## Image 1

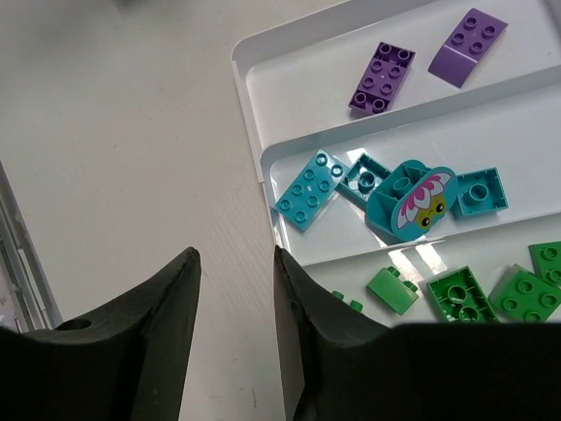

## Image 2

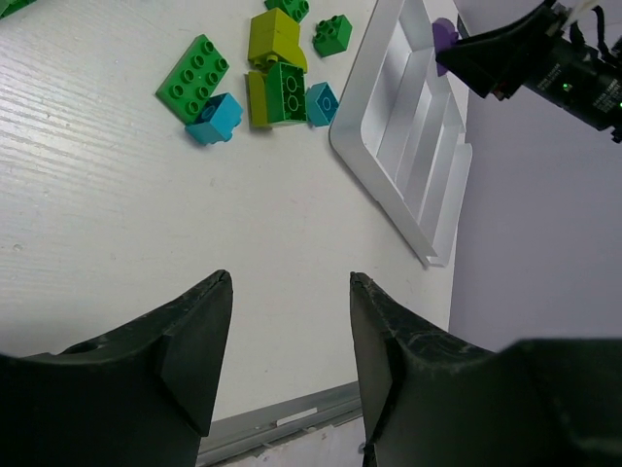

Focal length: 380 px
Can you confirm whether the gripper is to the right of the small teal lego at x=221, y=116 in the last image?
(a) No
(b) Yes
(b)
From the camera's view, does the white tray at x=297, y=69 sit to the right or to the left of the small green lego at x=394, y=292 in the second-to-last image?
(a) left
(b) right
(a)
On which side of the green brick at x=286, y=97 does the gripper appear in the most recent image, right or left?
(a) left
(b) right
(b)
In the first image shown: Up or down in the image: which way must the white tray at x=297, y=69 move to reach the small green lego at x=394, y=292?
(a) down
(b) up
(a)
